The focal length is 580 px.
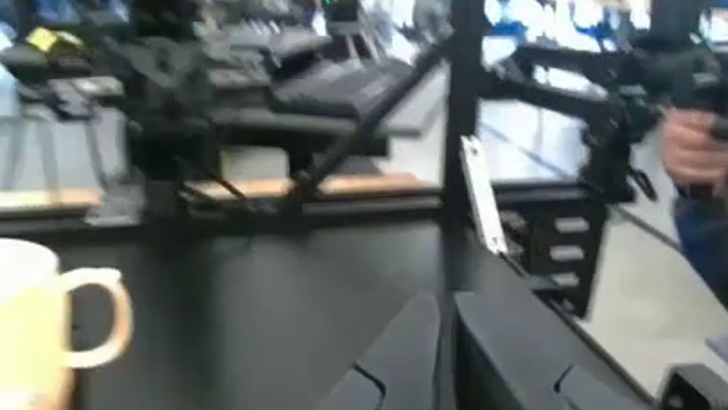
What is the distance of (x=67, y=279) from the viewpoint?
1.148ft

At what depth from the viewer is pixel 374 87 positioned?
3.651 feet

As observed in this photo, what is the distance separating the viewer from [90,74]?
0.513 metres

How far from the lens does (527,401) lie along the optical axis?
64mm

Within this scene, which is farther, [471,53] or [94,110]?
[471,53]

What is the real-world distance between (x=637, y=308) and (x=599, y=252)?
1626 millimetres

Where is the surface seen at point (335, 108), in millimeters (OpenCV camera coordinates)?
(-47, -160, 982)

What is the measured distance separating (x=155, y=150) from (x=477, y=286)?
384 millimetres

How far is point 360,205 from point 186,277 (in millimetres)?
255

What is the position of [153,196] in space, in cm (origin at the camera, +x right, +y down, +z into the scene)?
(-24.2, -0.9, 68.5)

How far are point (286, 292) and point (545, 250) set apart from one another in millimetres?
427

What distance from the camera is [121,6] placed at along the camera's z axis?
1.782ft

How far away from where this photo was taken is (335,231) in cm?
71.9

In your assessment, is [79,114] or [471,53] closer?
[79,114]

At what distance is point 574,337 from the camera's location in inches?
19.83

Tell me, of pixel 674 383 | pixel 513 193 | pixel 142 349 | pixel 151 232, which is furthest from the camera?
pixel 513 193

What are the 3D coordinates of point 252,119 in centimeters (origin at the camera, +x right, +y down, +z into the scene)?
(-18.7, -14.4, 99.8)

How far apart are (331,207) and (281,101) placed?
13.05 inches

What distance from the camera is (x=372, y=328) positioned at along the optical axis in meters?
0.520

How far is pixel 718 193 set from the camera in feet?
2.346

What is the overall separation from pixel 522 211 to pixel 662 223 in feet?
8.729

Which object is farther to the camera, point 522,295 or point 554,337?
point 522,295

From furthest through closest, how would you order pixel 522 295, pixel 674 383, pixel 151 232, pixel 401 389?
pixel 151 232, pixel 522 295, pixel 674 383, pixel 401 389
